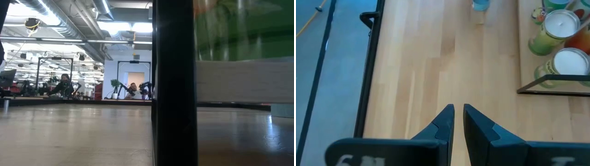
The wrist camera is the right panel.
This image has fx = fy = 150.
> the depth at the cans at (x=556, y=30)? In metres, please.
0.321 metres
> What is the two-direction offset between the gripper axis and the cans at (x=556, y=30)? In metres, please.
0.233 metres to the right / 0.056 metres up
